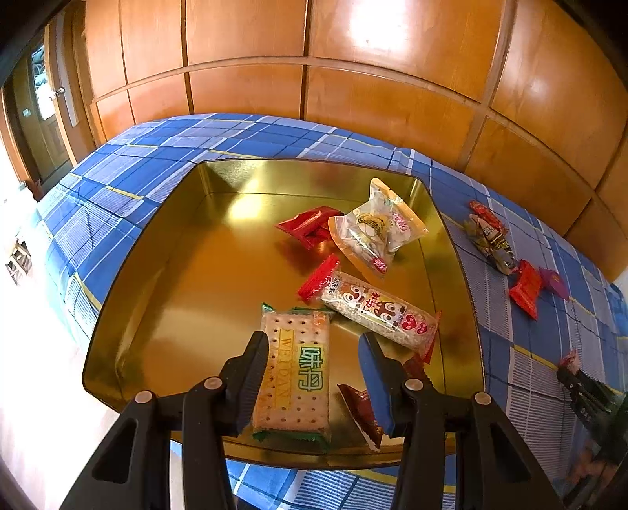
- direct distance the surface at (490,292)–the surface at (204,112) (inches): 31.4
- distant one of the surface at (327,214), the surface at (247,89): surface at (247,89)
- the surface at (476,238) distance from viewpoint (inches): 10.2
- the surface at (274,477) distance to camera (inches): 4.8
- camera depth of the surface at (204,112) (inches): 21.5
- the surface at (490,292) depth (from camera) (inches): 8.9
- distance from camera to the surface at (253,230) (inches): 9.9
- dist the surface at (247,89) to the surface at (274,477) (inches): 27.9
